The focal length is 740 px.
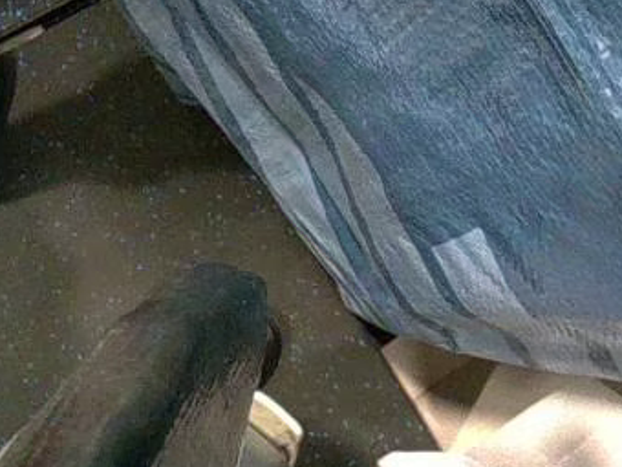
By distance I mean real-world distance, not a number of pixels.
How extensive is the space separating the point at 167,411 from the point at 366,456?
0.599 meters

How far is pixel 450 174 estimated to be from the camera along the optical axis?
0.206 meters

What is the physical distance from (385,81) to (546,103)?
0.186 ft

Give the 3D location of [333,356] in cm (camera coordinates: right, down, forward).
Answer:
(2.0, 10.4, 63.2)

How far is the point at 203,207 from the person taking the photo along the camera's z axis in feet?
2.052

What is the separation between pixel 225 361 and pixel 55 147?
58.7 centimetres

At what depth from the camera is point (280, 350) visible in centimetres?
63.0

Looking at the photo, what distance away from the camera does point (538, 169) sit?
17.2 centimetres

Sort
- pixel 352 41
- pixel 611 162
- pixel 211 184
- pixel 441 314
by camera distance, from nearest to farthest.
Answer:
1. pixel 611 162
2. pixel 352 41
3. pixel 441 314
4. pixel 211 184

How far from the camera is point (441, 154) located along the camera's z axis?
202 millimetres

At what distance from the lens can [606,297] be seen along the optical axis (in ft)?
0.631

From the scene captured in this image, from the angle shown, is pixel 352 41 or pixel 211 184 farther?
pixel 211 184

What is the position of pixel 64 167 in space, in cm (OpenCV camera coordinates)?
(-19.7, -5.3, 63.0)

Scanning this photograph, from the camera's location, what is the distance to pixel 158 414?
0.066 meters

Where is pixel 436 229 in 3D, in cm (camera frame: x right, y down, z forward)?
(4.1, -0.1, 23.8)

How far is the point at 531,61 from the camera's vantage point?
0.151 meters

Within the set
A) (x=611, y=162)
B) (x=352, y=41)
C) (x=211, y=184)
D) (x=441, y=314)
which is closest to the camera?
(x=611, y=162)

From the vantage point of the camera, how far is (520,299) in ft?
0.754

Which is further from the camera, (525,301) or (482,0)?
(525,301)

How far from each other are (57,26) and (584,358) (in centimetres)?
52.3

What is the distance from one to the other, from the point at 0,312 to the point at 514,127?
556 mm

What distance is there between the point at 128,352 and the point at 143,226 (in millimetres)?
568

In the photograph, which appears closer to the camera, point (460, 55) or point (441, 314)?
point (460, 55)
